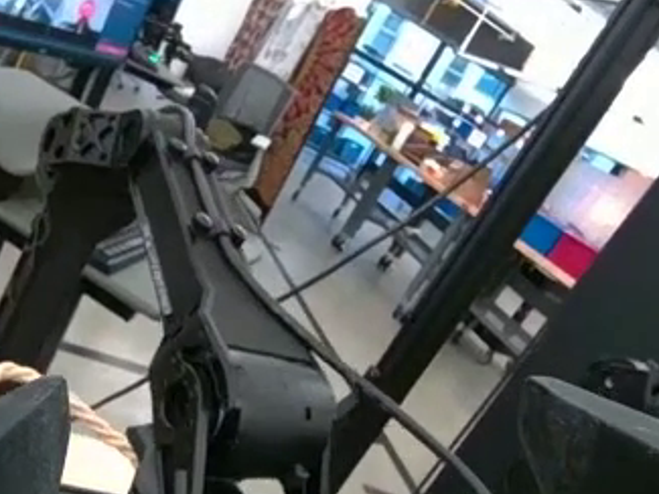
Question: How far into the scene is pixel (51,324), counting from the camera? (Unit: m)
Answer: That's 0.492 m.

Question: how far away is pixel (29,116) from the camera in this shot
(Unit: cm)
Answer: That's 130.0 cm.

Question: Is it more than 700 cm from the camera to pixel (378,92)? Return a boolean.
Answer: false

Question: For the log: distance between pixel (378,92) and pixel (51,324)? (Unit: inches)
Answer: Estimated: 199.1 in.

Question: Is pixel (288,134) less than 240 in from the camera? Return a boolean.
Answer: true

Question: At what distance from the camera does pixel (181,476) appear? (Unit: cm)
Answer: Approximately 25.4 cm.

